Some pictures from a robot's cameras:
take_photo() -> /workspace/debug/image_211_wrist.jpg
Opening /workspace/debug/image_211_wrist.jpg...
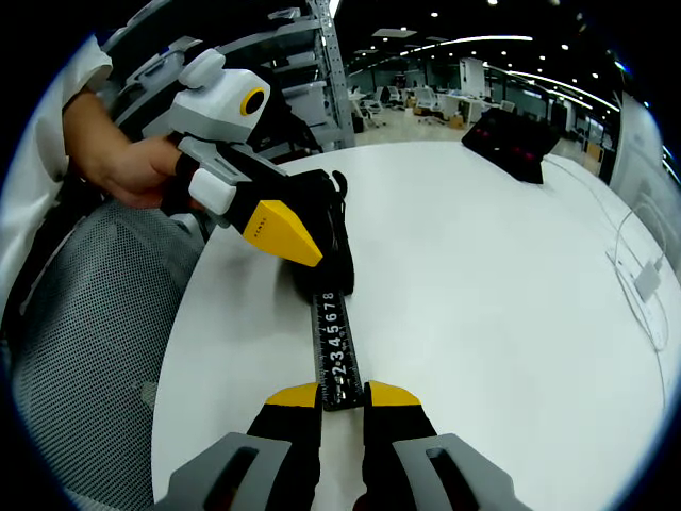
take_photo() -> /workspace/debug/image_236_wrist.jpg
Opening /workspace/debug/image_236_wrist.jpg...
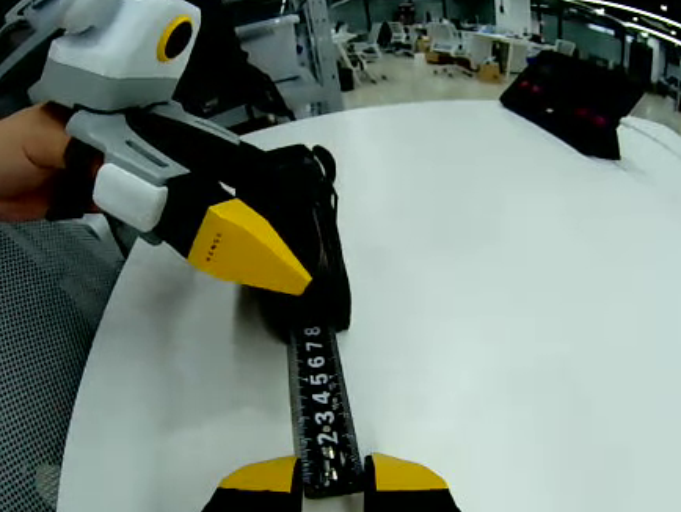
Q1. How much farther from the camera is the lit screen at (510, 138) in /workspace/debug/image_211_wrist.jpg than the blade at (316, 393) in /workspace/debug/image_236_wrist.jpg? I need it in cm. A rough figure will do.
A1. 18 centimetres.

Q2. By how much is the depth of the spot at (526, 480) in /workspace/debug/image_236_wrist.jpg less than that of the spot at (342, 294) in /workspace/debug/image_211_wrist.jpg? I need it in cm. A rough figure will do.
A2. 7 centimetres.

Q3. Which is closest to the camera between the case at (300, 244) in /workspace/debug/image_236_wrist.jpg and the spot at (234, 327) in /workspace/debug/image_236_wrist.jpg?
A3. The case at (300, 244) in /workspace/debug/image_236_wrist.jpg.

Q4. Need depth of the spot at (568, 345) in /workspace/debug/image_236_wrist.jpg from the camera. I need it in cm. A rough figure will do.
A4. 15 centimetres.

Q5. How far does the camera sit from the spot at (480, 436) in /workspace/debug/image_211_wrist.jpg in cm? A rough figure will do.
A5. 9 centimetres.

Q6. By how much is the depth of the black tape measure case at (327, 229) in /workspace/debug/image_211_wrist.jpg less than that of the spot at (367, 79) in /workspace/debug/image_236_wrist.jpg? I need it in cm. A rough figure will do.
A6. 309 centimetres.

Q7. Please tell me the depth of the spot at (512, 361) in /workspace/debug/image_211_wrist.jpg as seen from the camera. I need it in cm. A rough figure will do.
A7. 12 centimetres.

